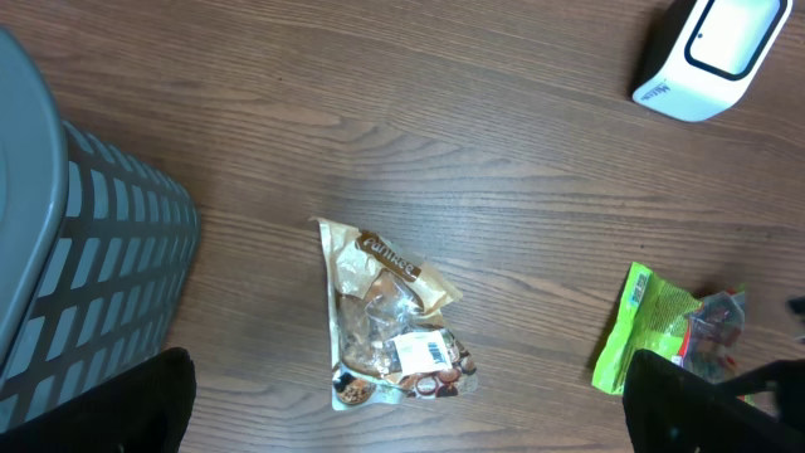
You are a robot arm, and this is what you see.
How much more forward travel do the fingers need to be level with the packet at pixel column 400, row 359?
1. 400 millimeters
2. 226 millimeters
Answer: 2.
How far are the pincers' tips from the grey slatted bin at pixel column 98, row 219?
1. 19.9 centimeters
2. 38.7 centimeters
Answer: 1.
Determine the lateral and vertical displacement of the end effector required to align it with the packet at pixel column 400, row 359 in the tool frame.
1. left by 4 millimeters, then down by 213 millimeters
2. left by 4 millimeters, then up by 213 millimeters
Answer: 1.
